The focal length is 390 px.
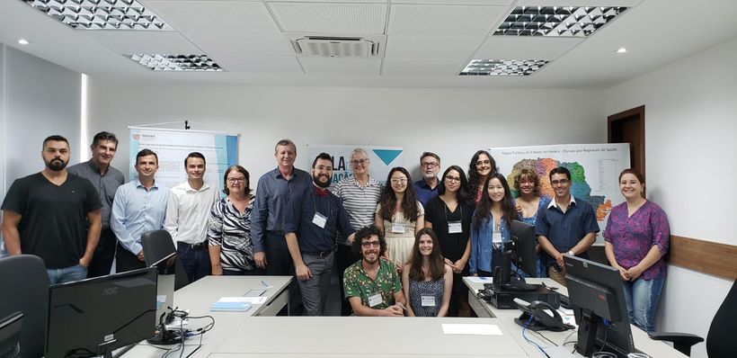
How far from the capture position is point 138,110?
4652mm

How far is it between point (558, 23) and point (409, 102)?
2.13 metres

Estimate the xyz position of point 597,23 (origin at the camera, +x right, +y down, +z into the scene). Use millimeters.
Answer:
(1641, -1113, 2797)

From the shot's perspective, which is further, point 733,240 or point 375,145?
point 375,145

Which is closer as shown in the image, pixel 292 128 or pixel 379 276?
pixel 379 276

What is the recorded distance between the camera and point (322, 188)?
3.69 m

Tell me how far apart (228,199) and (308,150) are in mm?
1198

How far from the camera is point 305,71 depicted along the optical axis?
4.06 metres

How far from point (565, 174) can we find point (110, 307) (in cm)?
364

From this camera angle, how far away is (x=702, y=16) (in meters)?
2.62

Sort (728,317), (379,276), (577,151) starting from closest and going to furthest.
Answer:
1. (728,317)
2. (379,276)
3. (577,151)

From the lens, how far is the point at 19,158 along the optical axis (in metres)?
3.52

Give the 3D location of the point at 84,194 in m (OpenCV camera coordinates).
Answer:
(-2.30, 0.13, 3.16)

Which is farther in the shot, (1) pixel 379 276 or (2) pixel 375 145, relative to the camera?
(2) pixel 375 145

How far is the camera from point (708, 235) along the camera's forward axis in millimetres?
3293

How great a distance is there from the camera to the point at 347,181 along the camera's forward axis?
13.3ft

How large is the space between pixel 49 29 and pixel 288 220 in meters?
2.34

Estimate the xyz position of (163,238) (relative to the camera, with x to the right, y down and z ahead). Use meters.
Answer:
(-1.26, 0.37, 2.39)

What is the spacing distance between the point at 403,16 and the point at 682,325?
368 centimetres

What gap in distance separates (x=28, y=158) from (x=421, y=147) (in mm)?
3983

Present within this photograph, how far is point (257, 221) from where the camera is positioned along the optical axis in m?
3.55

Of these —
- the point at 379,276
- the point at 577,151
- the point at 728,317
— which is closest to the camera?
the point at 728,317

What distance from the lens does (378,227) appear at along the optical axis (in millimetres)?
3715
